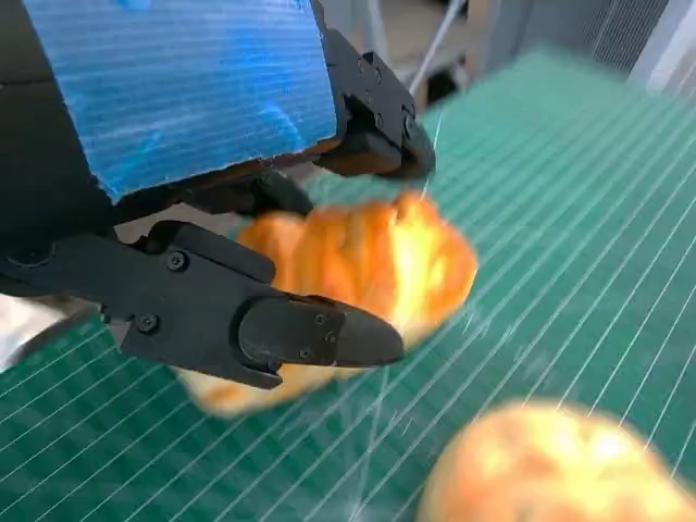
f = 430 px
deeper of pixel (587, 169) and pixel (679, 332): Pixel (587, 169)
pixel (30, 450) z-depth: 5.5 in
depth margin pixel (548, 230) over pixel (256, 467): 2.9 in
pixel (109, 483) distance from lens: 5.2 in
